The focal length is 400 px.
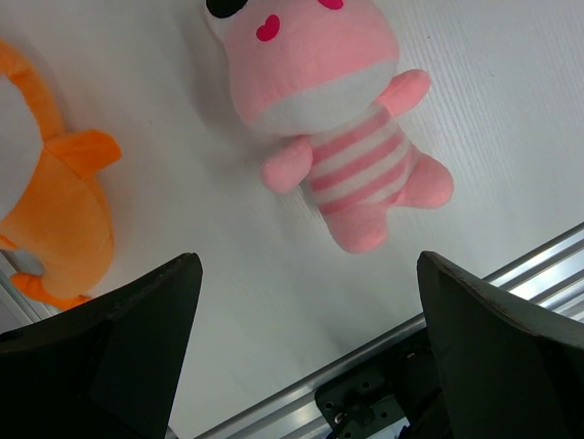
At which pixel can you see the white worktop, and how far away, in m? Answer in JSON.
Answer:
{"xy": [505, 97], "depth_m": 0.328}

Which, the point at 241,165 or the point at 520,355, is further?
the point at 241,165

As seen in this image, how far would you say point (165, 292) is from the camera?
4.53 inches

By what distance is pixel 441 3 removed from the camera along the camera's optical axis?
304mm

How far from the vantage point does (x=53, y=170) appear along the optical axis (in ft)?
0.81

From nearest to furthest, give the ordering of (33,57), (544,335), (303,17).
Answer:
(544,335), (303,17), (33,57)

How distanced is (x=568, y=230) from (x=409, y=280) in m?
0.16

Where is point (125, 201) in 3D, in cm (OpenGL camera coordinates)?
(-13.1, 1.4, -31.9)

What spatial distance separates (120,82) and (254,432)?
1.083 ft

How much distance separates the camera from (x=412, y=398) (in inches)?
13.05

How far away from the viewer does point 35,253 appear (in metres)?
0.27

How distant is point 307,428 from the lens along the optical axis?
39.0cm

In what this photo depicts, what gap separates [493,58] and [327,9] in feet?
0.58

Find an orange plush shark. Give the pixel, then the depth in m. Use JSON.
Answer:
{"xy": [44, 202], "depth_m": 0.245}

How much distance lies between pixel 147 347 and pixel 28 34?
28.4cm

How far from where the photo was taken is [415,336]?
0.38 metres

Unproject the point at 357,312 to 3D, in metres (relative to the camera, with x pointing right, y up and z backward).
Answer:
(0.060, -0.084, -0.365)

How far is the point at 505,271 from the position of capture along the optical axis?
14.62 inches

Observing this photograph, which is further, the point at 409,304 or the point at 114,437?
the point at 409,304
